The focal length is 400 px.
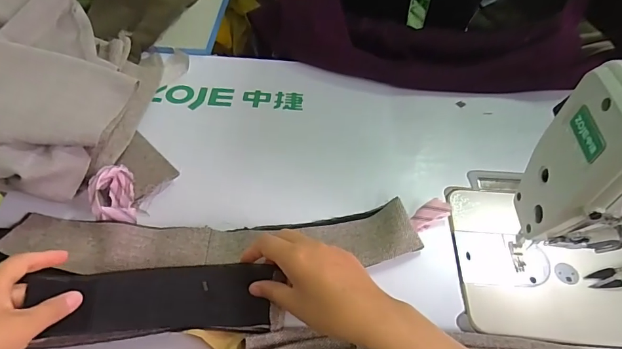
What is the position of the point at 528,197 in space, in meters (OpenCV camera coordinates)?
(0.201, 0.022, 0.373)

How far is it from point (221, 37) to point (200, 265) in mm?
1090

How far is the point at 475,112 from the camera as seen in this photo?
57.6 cm

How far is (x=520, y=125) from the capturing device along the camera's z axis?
541mm

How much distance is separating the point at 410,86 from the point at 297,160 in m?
0.225

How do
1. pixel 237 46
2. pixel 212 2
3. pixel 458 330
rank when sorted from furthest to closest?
pixel 237 46
pixel 212 2
pixel 458 330

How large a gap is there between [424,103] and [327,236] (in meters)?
0.282

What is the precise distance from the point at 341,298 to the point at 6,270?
0.898ft

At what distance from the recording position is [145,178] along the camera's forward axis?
0.468m

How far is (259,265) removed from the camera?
1.322 ft

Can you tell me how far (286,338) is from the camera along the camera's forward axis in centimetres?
36.4

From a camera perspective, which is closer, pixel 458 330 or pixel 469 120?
pixel 458 330

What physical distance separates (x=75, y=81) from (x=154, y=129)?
0.102 meters

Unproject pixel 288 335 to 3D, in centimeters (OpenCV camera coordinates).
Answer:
(-2.1, 15.0, 36.6)

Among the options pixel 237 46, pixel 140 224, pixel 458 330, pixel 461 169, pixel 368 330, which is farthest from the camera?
pixel 237 46

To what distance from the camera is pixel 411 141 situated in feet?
1.799

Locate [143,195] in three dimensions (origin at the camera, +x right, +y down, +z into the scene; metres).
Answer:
(-0.192, 0.024, 0.456)

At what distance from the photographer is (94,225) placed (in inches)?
16.74

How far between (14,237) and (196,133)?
23.1cm

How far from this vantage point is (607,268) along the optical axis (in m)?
0.424

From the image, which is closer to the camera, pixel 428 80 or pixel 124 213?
pixel 124 213

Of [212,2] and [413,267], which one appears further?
[212,2]

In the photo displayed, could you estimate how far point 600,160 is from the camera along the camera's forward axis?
0.933 ft
